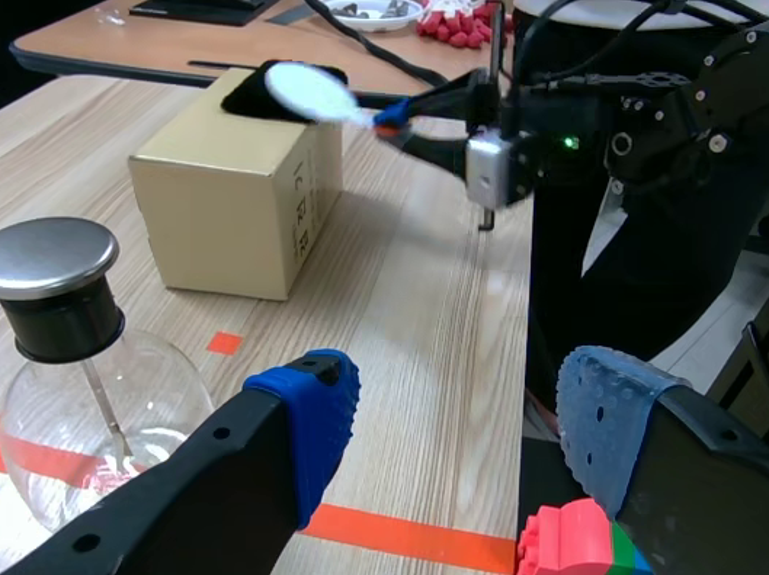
Q: In photo terms, if a rope tied to the electroscope @ [82, 385] is pulled rightwards, does the electroscope @ [82, 385] move toward the centre or away from the centre?
(A) away from the centre
(B) toward the centre
A: (B) toward the centre
Q: Counting pixel columns from the left edge, does the electroscope @ [82, 385] sit in a lower-numbered column than the coloured toy block @ [576, 565]?
(A) yes
(B) no
A: (A) yes
Q: Turn the image a quarter turn anticlockwise: which of the electroscope @ [82, 385] or the coloured toy block @ [576, 565] is then nearer the left-hand edge?
(A) the coloured toy block
(B) the electroscope
A: (B) the electroscope
